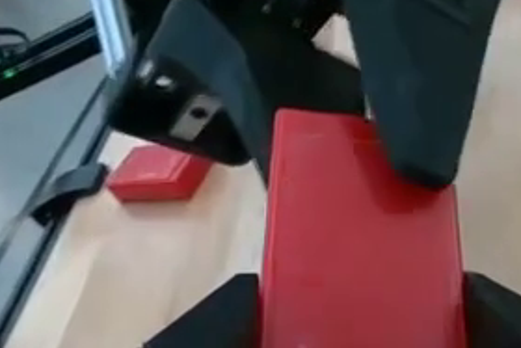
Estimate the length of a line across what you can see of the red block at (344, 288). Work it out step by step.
Physical size ~ 3.2 cm
Edge pixels: (263, 283), (460, 297)
Apparent size = sqrt((460 - 263)**2 + (297 - 283)**2) = 197 px
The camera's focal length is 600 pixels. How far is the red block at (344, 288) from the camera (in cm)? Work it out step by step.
Distance from the camera = focal length * physical size / apparent size = 600 * 3.2 / 197 = 9.7 cm
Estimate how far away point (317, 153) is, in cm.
11.0
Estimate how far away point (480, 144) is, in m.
0.261
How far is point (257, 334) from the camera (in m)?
0.094
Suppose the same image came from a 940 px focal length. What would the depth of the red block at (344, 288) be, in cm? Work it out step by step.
Distance from the camera = focal length * physical size / apparent size = 940 * 3.2 / 197 = 15.3 cm
